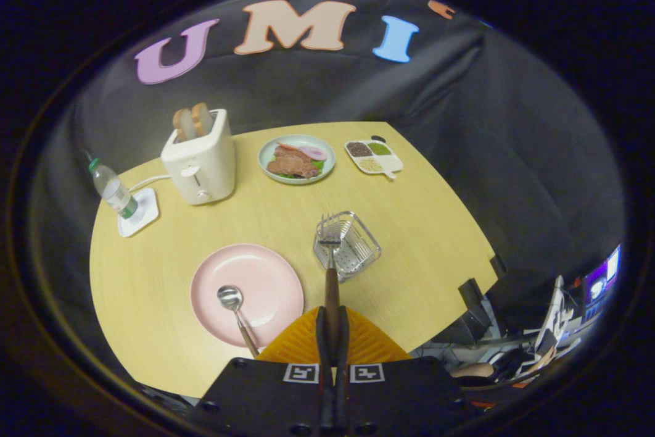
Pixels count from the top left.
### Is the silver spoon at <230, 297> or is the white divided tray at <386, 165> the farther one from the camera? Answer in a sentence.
The white divided tray lies farther out.

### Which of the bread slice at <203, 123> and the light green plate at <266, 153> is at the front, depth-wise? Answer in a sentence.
It looks like the bread slice is nearer.

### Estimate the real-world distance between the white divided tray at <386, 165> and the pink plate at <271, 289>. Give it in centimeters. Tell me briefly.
Roughly 48.8 centimetres in a straight line.

